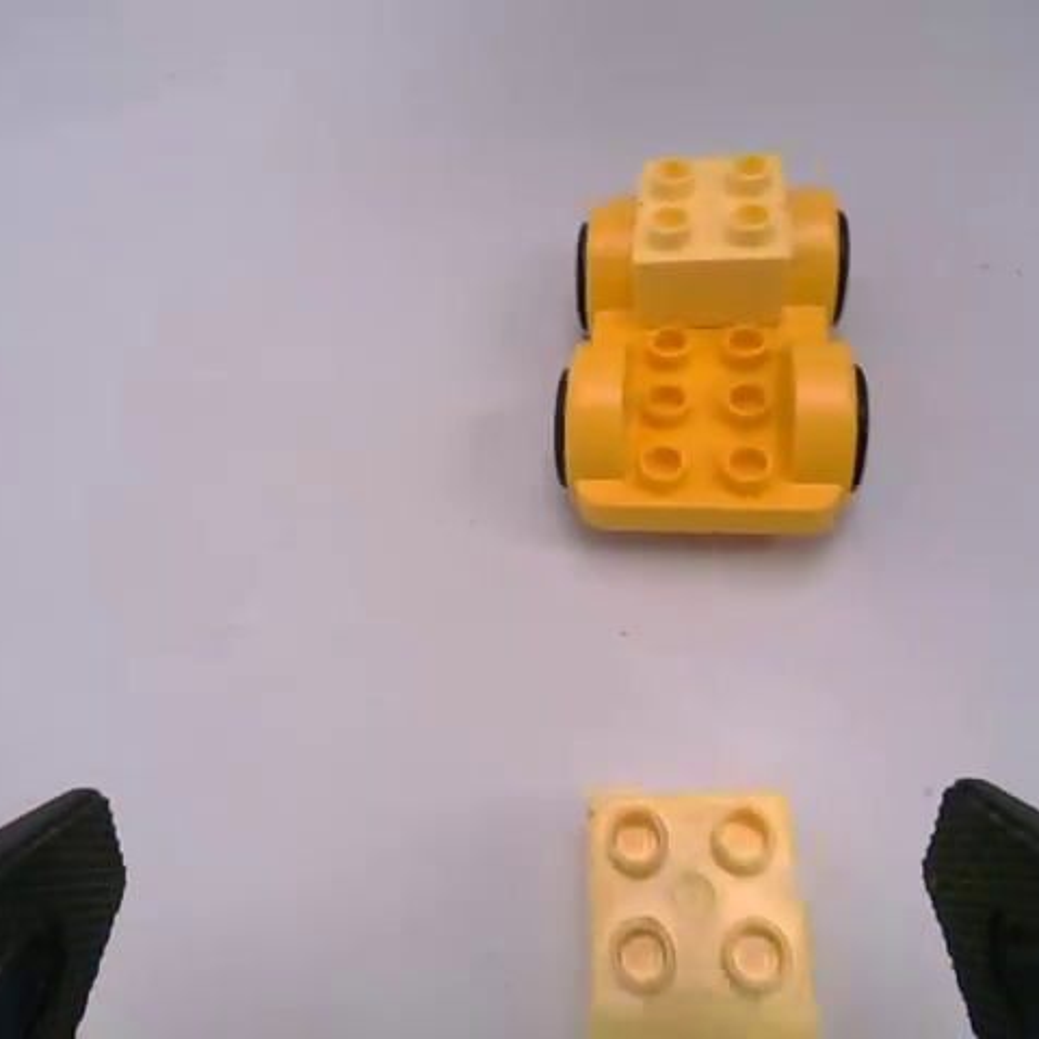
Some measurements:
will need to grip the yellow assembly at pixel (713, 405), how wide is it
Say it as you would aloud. Five centimetres
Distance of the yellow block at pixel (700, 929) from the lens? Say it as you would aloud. Twelve centimetres
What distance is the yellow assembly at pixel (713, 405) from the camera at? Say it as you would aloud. Seventeen centimetres
